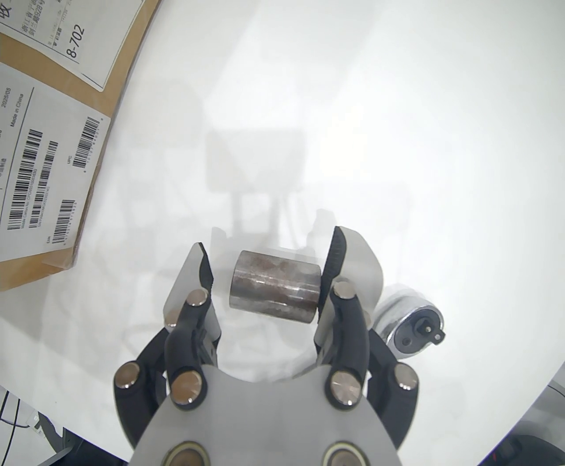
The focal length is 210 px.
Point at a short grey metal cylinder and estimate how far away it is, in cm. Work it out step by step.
Location: (277, 287)
Endpoints: (232, 277), (319, 295)
Span in the image = √((319 - 232)² + (295 - 277)²) = 89 px
Real span ≈ 4.5 cm
Depth = focal length · real span / span in the image = 210 · 4.5 / 89 = 10.6 cm
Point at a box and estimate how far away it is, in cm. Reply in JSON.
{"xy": [67, 55], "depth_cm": 9.2}
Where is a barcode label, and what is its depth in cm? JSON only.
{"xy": [91, 126], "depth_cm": 12.5}
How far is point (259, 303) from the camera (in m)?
0.110
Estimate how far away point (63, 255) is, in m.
0.148
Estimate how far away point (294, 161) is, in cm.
14.0
